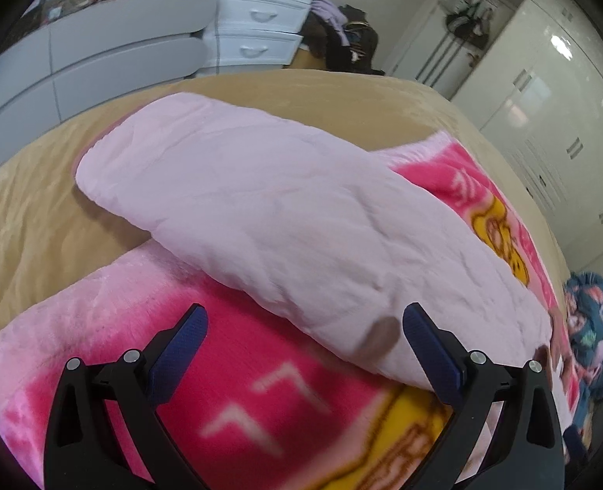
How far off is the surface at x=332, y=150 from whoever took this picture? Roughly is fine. 18 centimetres
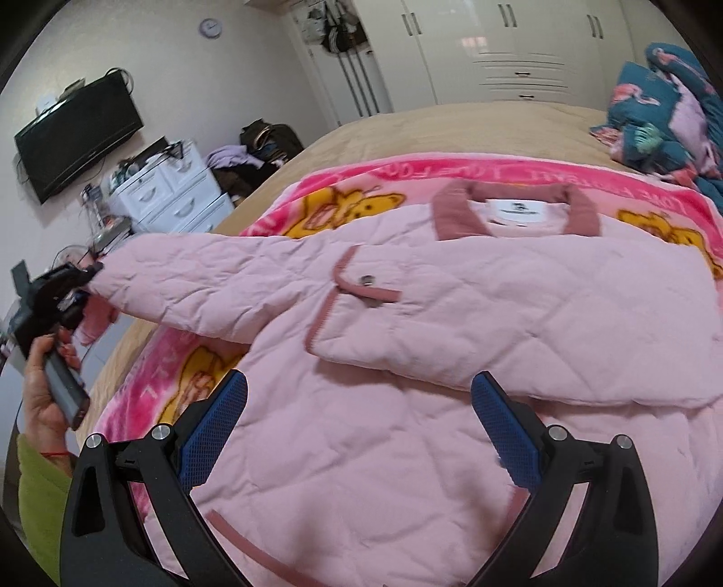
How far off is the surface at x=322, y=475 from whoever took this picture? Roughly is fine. 17 centimetres
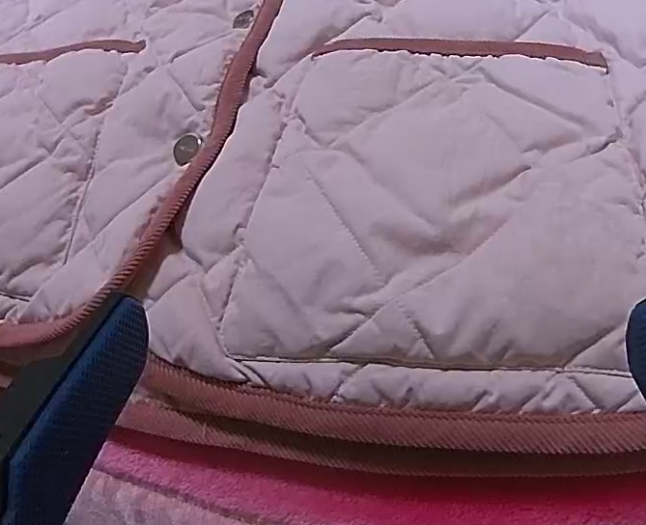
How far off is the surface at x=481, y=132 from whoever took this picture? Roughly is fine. 22 centimetres
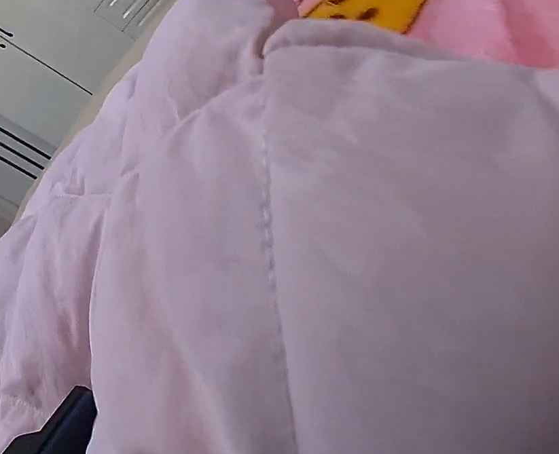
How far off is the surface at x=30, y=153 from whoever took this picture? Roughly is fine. 275 centimetres
